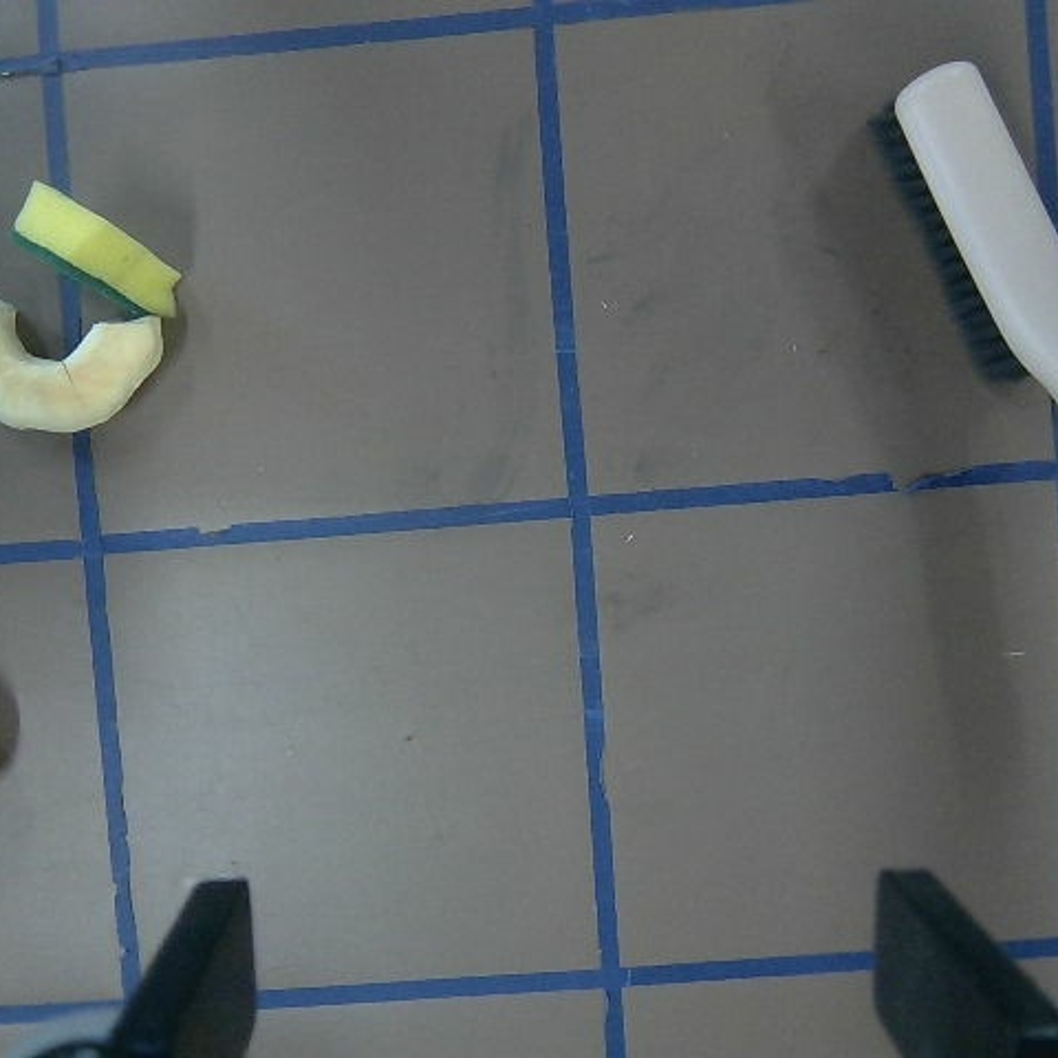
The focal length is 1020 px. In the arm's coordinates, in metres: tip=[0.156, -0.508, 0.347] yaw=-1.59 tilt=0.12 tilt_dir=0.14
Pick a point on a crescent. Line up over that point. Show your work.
Crescent: at (38, 375)
Where the gripper would land: (529, 660)
Gap right in the image ~ -0.226 m
Gap up in the image ~ 0.143 m
Image right, in the arm's axes = (cos(yaw), sin(yaw)) = (cos(-1.59), sin(-1.59)) = (-0.019, -1.000)
Image up, in the arm's axes = (-sin(yaw), cos(yaw)) = (1.000, -0.019)
Move = gap right * image right + gap up * image up = -0.226 * (-0.019, -1.000) + 0.143 * (1.000, -0.019) = (0.147, 0.223) m
New position = tip + move = (0.156, -0.508) + (0.147, 0.223) = (0.303, -0.285) m
Distance to move = sqrt(0.147**2 + 0.223**2) = 0.267 m
Lined up already (within 0.02 m)? 0.267 >= 0.02, so no
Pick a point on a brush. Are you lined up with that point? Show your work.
Brush: at (1008, 221)
Where the gripper would land: (529, 660)
Gap right in the image ~ 0.210 m
Gap up in the image ~ 0.191 m
Image right, in the arm's axes = (cos(yaw), sin(yaw)) = (cos(-1.59), sin(-1.59)) = (-0.019, -1.000)
Image up, in the arm's axes = (-sin(yaw), cos(yaw)) = (1.000, -0.019)
Move = gap right * image right + gap up * image up = 0.210 * (-0.019, -1.000) + 0.191 * (1.000, -0.019) = (0.187, -0.214) m
New position = tip + move = (0.156, -0.508) + (0.187, -0.214) = (0.343, -0.722) m
Distance to move = sqrt(0.187**2 + (-0.214)**2) = 0.284 m
Lined up (within 0.02 m)? 0.284 >= 0.02, so no
